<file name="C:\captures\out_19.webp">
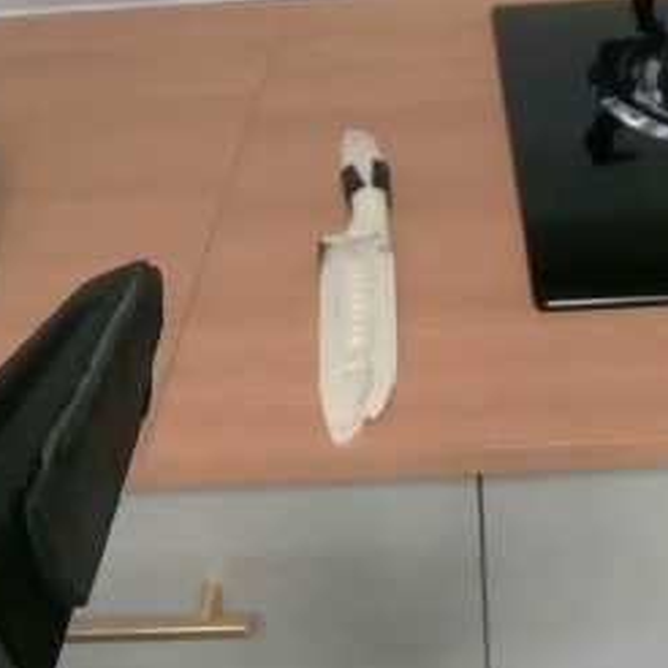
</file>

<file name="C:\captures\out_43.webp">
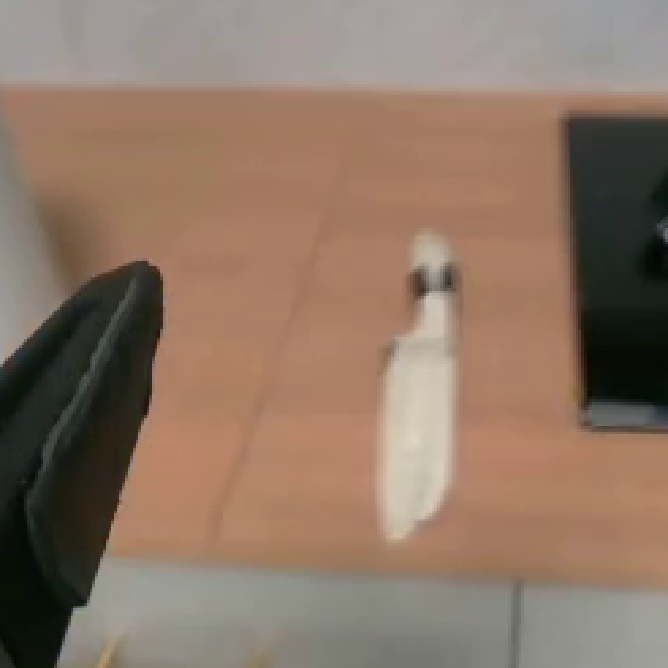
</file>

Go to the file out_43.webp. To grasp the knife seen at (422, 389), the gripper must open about 1.7 inches.
